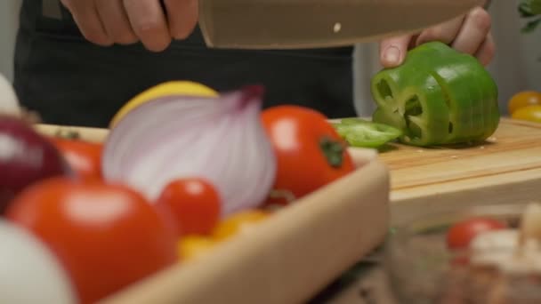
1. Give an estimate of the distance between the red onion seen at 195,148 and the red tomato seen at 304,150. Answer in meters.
about 0.070 m
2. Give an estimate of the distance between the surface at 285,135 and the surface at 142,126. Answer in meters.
about 0.082 m
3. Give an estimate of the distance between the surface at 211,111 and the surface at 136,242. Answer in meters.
about 0.121 m
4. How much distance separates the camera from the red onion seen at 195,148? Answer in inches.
about 21.9 in
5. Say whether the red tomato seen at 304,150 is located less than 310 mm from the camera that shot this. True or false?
false
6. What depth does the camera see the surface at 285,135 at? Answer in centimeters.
about 61.0 cm
